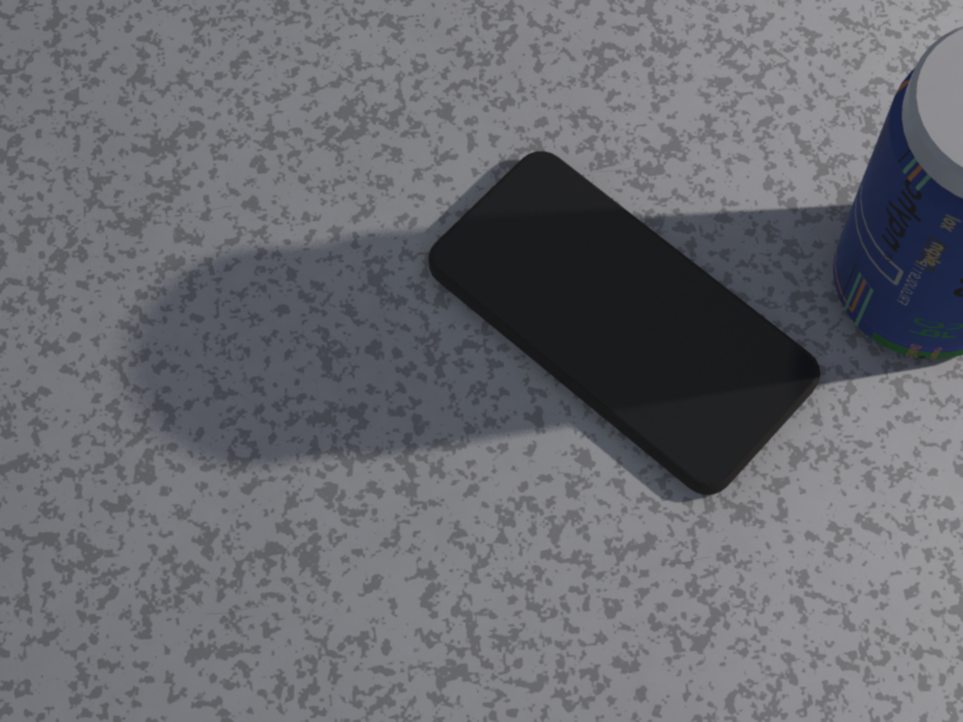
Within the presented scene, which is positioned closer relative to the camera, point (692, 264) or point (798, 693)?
point (798, 693)

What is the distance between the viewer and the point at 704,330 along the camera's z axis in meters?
0.704

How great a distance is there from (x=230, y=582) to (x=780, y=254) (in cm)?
24.7

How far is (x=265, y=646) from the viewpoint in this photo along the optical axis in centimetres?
66.3

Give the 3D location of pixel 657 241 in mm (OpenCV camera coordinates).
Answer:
(68, -47, 720)

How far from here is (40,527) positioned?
0.680m

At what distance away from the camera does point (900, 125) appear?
617mm

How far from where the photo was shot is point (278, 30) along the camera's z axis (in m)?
0.768

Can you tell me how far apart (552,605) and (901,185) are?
193 millimetres

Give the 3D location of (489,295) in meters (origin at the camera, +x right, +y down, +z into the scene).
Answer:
(0.003, -0.025, 0.710)

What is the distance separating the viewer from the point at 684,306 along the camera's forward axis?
2.324 feet

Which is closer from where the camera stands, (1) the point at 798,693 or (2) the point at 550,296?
(1) the point at 798,693

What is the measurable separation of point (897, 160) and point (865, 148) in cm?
13.4

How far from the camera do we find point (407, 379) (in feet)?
2.312

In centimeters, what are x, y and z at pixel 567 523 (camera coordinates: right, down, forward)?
(3.2, 6.0, 68.2)

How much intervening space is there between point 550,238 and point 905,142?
15.7cm

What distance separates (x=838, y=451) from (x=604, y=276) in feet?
0.362

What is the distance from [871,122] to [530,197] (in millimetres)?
145

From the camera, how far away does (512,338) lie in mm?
705

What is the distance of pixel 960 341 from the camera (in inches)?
27.12
